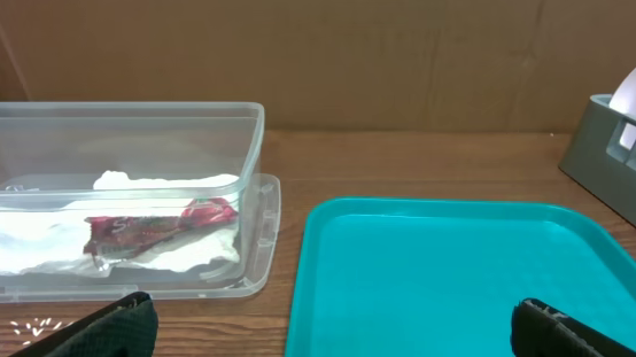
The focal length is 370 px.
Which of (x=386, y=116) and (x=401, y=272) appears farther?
(x=386, y=116)

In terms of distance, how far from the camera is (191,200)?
26.0 cm

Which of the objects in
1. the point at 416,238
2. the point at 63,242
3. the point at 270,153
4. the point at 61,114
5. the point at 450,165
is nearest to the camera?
the point at 63,242

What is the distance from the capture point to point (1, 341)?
0.915 ft

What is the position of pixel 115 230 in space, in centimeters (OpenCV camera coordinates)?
(-15.4, 4.0, 29.1)

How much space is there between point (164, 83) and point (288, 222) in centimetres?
33.8

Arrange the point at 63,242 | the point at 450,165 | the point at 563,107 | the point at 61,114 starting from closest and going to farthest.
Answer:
1. the point at 63,242
2. the point at 61,114
3. the point at 450,165
4. the point at 563,107

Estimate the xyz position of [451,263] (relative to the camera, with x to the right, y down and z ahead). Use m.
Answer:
(0.126, 0.080, 0.343)

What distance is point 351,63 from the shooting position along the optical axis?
1.850 feet

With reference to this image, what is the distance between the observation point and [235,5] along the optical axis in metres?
0.526

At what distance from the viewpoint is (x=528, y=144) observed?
57.3 cm

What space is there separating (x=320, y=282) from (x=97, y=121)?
1.008ft

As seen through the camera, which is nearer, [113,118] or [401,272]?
[401,272]

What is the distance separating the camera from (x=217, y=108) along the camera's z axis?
0.410 m

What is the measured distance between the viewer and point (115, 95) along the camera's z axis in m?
0.601

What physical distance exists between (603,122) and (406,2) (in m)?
0.297

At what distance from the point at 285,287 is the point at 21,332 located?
0.648 feet

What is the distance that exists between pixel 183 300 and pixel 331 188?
0.705 ft

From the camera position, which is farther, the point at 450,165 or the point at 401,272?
the point at 450,165

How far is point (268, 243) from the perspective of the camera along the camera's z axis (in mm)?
356

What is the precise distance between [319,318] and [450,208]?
19.7 centimetres

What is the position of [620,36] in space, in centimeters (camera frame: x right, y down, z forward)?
(45.4, -21.4, 53.4)

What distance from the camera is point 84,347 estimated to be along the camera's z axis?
7.1 cm
